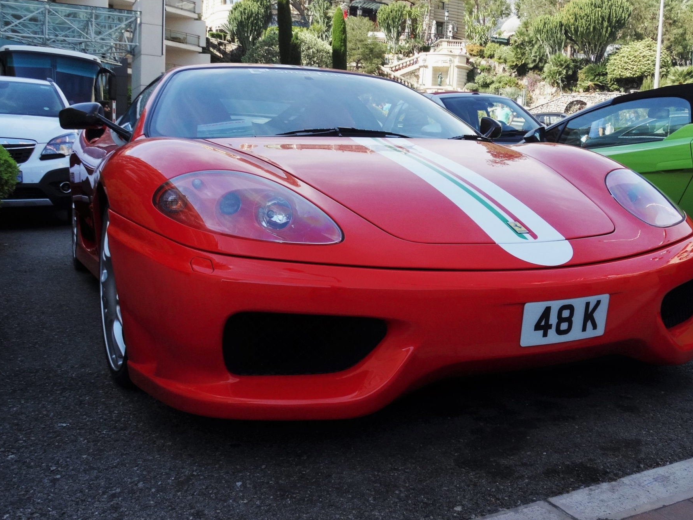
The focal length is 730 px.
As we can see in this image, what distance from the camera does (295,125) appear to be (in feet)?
9.65

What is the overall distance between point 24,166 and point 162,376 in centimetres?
513

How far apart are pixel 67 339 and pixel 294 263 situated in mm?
1830

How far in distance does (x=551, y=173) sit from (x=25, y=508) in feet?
6.37

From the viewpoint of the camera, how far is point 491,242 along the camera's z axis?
6.73 ft

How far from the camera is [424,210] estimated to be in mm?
2143

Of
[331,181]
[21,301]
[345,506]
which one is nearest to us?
[345,506]

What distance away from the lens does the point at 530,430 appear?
230 cm

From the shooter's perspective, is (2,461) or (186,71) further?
(186,71)

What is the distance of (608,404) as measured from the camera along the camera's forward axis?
249 cm

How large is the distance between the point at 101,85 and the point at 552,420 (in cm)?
1100

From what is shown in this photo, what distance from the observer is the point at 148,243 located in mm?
2122

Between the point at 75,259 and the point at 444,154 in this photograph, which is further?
the point at 75,259

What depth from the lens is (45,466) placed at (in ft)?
6.97

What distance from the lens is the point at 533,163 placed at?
2726 mm

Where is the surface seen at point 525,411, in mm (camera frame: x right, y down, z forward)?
(605, 508, 2453)

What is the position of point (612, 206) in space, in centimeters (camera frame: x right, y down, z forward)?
(91, -18, 244)

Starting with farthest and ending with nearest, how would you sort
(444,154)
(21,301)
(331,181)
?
(21,301) → (444,154) → (331,181)

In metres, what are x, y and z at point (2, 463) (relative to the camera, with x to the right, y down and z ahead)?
(-0.96, 0.57, 2.15)

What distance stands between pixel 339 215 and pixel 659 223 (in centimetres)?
117

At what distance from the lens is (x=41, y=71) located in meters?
11.5

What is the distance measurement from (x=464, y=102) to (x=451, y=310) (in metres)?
6.80

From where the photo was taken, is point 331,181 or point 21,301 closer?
point 331,181
